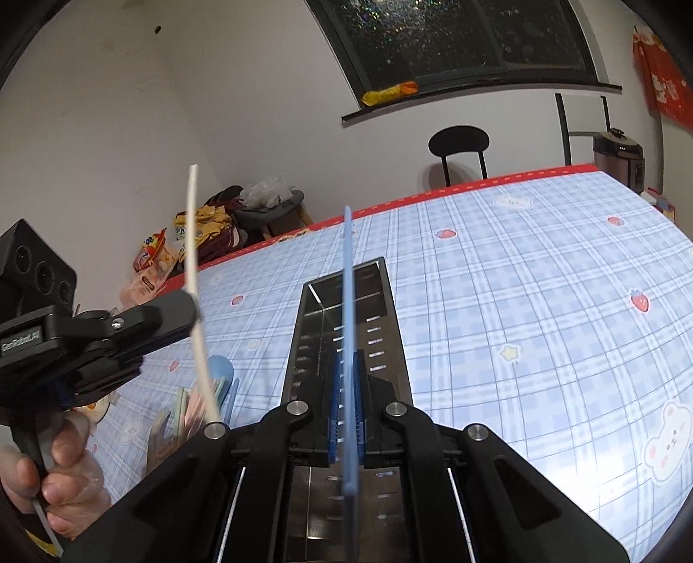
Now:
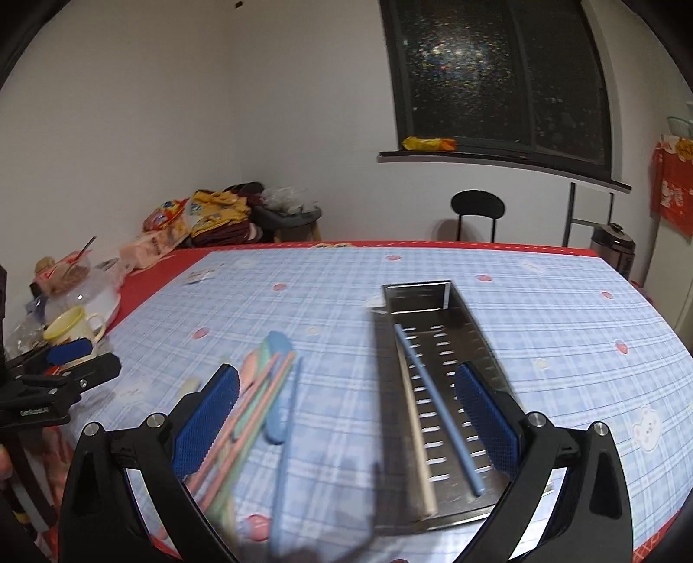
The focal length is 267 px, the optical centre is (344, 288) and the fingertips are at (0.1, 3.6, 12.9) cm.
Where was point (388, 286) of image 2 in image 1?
[307, 284]
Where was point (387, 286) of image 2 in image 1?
[309, 282]
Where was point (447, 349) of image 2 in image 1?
[377, 348]
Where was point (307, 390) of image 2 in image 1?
[238, 413]
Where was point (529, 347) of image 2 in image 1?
[493, 328]
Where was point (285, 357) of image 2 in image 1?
[219, 383]
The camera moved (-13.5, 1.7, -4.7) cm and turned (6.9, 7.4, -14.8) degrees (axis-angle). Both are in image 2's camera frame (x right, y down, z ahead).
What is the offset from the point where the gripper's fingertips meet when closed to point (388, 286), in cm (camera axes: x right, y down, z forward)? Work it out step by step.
Same point in image 1: (307, 284)
Lens distortion: small
With the camera's turn undone = (307, 284) rotated by (-6.9, -7.4, 14.8) degrees = (269, 302)
Disparity in x = 269 - 388 = -119 px
Pixels from centre = 269 - 344 = -75 px
Depth = (focal length × move right - pixels from centre × move ahead) / disparity = (267 × (-13.5) - (-75) × (-4.7)) / (-119) = (-3604.5 - 352.5) / (-119) = -3957 / (-119) = 33.3 cm
Right of the camera ≈ 5.5 cm
Down from the camera ≈ -0.1 cm
From the fingertips = (right, down, depth) - fingertips = (5.5, -0.1, 33.3) - (0.1, 3.6, 12.9) = (5.4, -3.7, 20.4) cm
Would the fingertips close on that exact spot? no
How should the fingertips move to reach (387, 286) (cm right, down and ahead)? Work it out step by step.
Same point in image 1: (309, 282)
Lens distortion: small
With the camera's turn undone = (309, 282) rotated by (-6.9, -7.4, 14.8) degrees = (272, 301)
Disparity in x = 272 - 387 = -115 px
Pixels from centre = 272 - 344 = -72 px
Depth = (focal length × move right - pixels from centre × move ahead) / disparity = (267 × (-13.5) - (-72) × (-4.7)) / (-115) = (-3604.5 - 338.4) / (-115) = -3942.9 / (-115) = 34.3 cm
Right of the camera = (x - centre x) × depth / focal length = (387 - 344) × 34.3 / 267 = 5.5 cm
Down from the camera = (y - centre y) × depth / focal length = (286 - 288) × 34.3 / 267 = -0.3 cm
From the fingertips = (right, down, depth) - fingertips = (5.5, -0.3, 34.3) - (0.1, 3.6, 12.9) = (5.4, -3.9, 21.4) cm
Would the fingertips close on that exact spot? no
